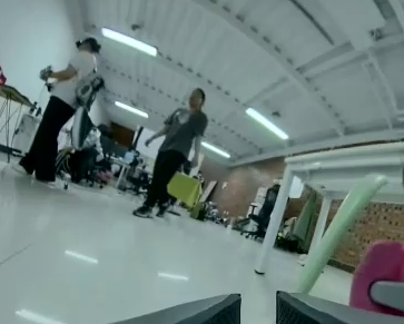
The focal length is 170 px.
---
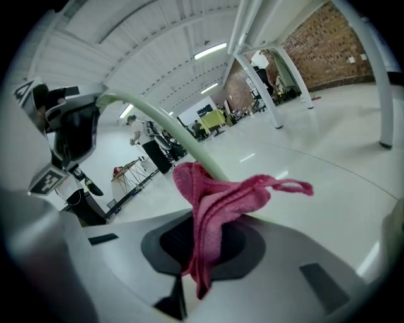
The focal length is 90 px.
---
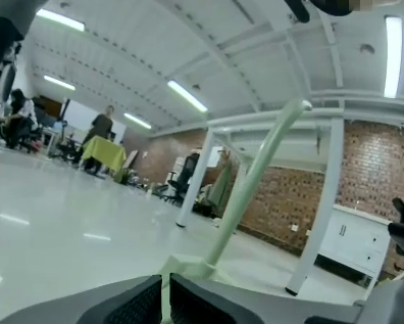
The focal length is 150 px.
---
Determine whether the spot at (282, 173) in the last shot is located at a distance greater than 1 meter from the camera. yep
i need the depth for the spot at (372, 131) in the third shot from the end 2.22 meters
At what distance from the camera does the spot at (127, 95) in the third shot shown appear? 4.94 meters
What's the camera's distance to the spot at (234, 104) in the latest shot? 4.16 meters
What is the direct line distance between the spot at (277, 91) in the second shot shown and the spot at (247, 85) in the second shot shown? 2.07 meters
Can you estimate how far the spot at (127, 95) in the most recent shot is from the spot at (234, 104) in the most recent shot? 3.47 meters
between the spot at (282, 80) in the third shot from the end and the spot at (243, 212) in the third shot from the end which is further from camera the spot at (243, 212) in the third shot from the end
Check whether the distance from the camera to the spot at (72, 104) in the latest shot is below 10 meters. yep
